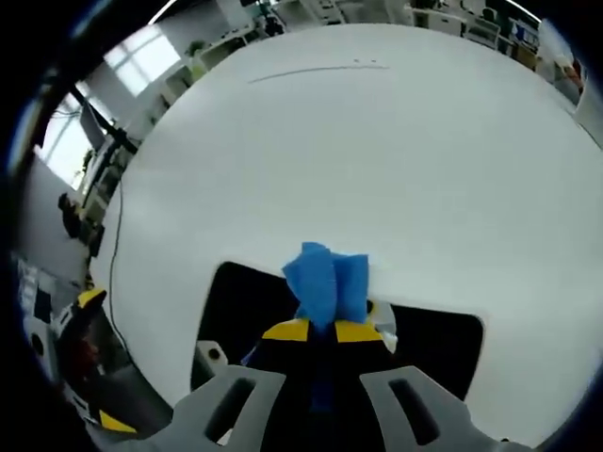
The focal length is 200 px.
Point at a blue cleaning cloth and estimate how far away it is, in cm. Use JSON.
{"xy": [327, 282], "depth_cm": 10.6}
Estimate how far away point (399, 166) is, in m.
0.164
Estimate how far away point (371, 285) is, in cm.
13.4
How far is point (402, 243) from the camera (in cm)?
13.9
